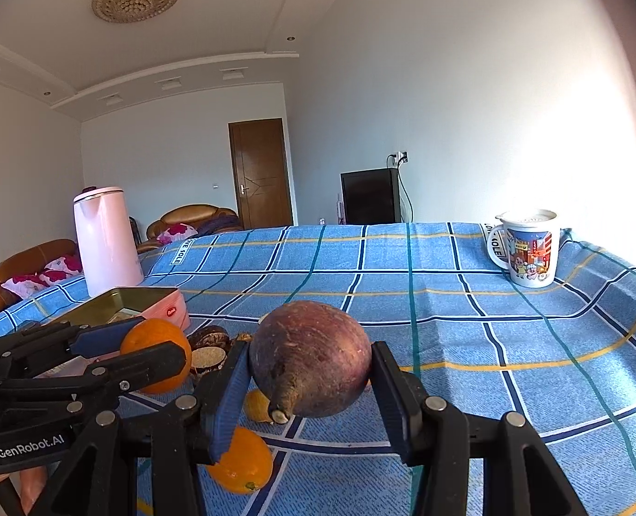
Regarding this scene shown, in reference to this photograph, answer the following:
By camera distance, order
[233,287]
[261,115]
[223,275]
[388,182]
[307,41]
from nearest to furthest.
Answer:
[233,287], [223,275], [388,182], [307,41], [261,115]

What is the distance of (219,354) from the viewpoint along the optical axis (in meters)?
0.204

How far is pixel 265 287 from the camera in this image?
41.9 cm

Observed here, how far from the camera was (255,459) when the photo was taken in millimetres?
111

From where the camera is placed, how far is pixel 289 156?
4474 mm

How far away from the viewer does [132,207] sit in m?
3.692

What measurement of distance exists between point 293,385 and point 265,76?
4764 millimetres

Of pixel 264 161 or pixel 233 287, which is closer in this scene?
pixel 233 287

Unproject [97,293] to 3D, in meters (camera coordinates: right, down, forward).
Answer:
(-0.451, 0.066, 0.449)

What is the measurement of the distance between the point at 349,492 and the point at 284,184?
184.90 inches

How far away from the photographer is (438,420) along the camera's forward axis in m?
0.065

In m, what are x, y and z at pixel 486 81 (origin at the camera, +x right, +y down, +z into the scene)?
(0.764, -0.814, 0.935)

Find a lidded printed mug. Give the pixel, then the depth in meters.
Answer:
(529, 249), 0.300 meters

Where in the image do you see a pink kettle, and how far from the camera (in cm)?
[109,243], 45.2 cm

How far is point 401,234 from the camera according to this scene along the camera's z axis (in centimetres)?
47.6

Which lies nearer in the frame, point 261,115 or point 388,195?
point 388,195

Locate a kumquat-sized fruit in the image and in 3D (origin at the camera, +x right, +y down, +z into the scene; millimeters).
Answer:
(259, 406), at (-37, 94, 160)

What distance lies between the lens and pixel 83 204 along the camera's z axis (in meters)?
0.406

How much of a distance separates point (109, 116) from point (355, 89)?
154.10 inches

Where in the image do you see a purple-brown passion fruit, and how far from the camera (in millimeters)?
(310,363), 92 millimeters

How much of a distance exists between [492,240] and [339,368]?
0.443 m
